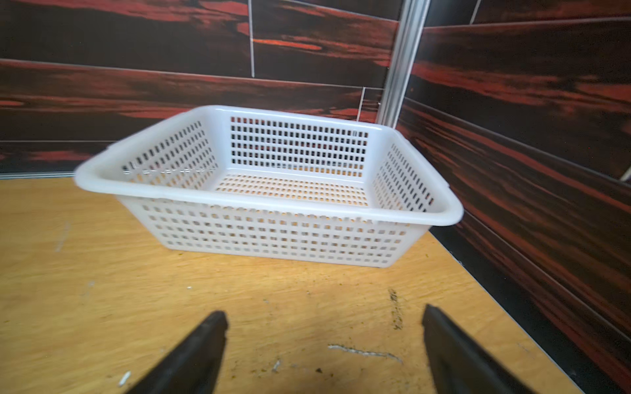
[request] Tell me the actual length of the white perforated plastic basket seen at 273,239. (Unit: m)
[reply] around 0.343 m
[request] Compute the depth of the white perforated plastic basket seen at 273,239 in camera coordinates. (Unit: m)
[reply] around 0.230 m
